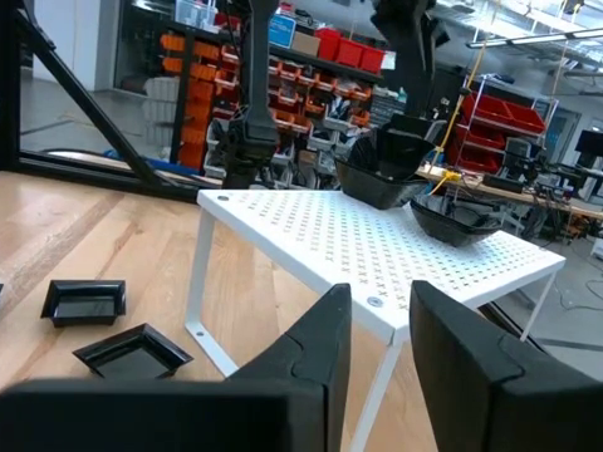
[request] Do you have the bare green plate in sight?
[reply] No
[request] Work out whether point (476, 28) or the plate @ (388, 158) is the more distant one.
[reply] Point (476, 28)
